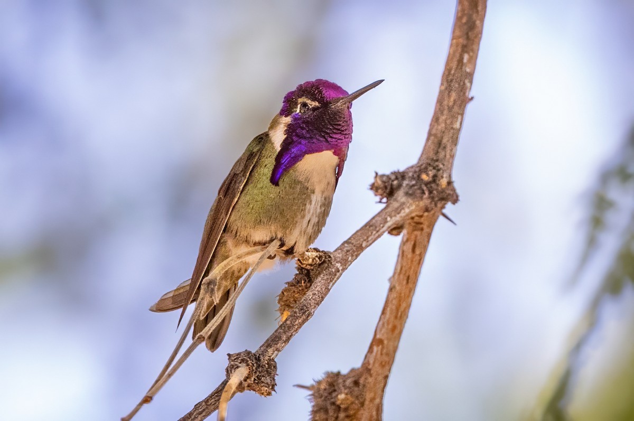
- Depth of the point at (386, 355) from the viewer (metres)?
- around 0.211 metres
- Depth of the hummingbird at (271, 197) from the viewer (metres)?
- around 0.249 metres
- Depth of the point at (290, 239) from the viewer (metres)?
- around 0.251 metres
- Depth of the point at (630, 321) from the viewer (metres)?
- around 0.242 metres
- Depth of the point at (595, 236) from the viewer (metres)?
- around 0.257 metres
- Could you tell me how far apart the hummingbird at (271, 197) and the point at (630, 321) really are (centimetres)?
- around 9.1 centimetres
